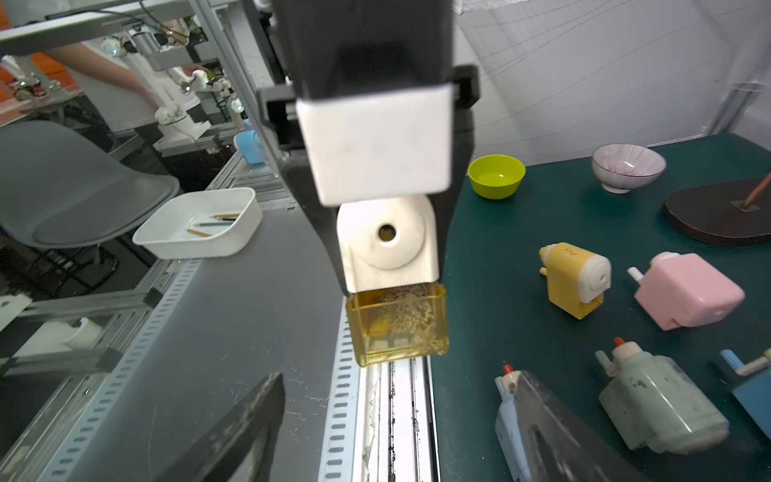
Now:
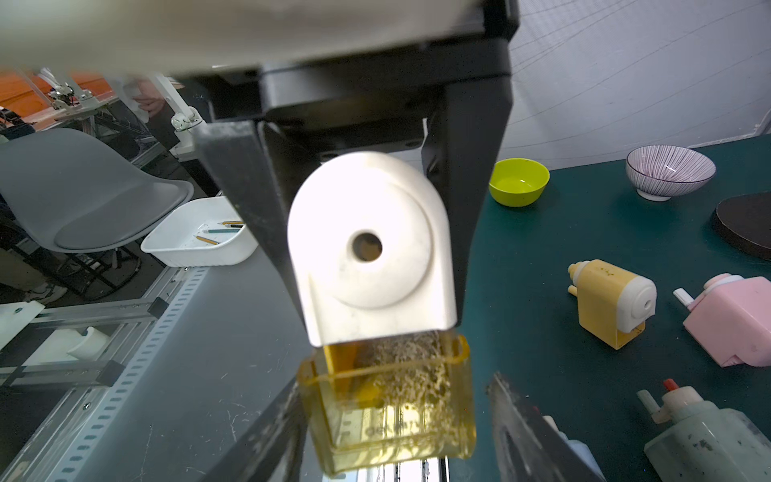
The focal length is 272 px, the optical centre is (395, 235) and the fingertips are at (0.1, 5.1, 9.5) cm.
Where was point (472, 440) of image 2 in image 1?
[446, 346]
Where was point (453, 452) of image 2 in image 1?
[435, 352]
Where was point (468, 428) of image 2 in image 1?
[444, 339]
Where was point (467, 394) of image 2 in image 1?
[444, 317]
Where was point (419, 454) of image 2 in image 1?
[411, 354]
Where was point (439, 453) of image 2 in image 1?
[425, 353]
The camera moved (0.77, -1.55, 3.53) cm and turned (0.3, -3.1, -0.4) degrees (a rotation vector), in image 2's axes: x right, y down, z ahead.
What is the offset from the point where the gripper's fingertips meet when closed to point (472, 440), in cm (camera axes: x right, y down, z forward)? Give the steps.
Same point in image 1: (446, 346)
Lens distortion: small
Corrected for the turn = (446, 346) rotated by (-0.3, 3.1, 0.4) degrees = (461, 349)
Parallax in y = 349 - 440 = -91 px
Pixels from centre = 349 - 235 = 114 px
Depth = (focal length * move down - pixels from centre * move ahead) / parallax = (272 * (-1.55) - 114 * 3.53) / (-91) = (-421.6 - 402.42) / (-91) = -824.02 / (-91) = 9.1 cm
Right of the camera ≈ 2.5 cm
Down from the camera ≈ 6.4 cm
Offset = (right, down, depth) - fingertips = (2.5, 6.4, 9.1) - (0.1, 5.1, 9.5) = (2.4, 1.3, -0.4) cm
Between the fingers? maybe
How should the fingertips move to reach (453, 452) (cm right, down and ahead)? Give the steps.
Same point in image 1: (435, 352)
Lens distortion: small
Corrected for the turn = (435, 352) rotated by (-0.3, 3.1, 0.4) degrees = (449, 355)
Parallax in y = 355 - 452 = -97 px
Pixels from centre = 355 - 235 = 120 px
Depth = (focal length * move down - pixels from centre * move ahead) / parallax = (272 * (-1.55) - 120 * 3.53) / (-97) = (-421.6 - 423.6) / (-97) = -845.2 / (-97) = 8.7 cm
Right of the camera ≈ 1.9 cm
Down from the camera ≈ 6.5 cm
Offset = (right, down, depth) - fingertips = (1.9, 6.5, 8.7) - (0.1, 5.1, 9.5) = (1.8, 1.4, -0.8) cm
Between the fingers? yes
